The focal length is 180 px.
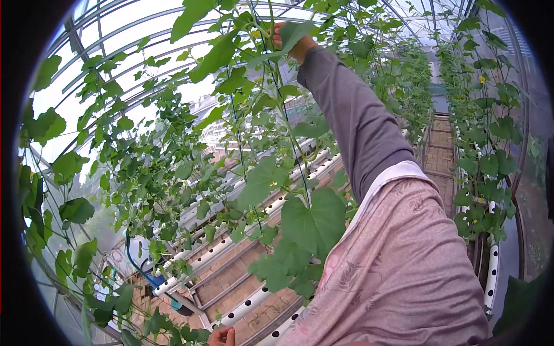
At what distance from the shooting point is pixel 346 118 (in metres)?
0.23

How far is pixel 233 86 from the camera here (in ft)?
1.28

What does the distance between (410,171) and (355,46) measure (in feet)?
2.60

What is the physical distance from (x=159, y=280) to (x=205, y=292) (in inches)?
24.51

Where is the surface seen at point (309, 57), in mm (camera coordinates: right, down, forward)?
(37, -218, 264)

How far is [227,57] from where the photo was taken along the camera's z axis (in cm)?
35.2

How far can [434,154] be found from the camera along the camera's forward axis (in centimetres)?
214.8

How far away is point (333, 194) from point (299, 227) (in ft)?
0.34

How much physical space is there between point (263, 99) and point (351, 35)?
0.71 meters

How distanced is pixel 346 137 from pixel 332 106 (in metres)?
0.05

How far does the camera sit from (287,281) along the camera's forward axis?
520 millimetres

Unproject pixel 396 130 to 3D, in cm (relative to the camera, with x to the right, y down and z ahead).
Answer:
(14.2, -6.5, 20.0)

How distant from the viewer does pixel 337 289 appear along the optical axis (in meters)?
0.17

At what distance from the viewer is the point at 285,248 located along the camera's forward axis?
462mm

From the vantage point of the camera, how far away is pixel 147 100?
32.44 inches

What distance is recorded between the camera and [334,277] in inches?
6.78

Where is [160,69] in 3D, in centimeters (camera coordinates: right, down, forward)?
(-87.4, -73.8, 78.8)
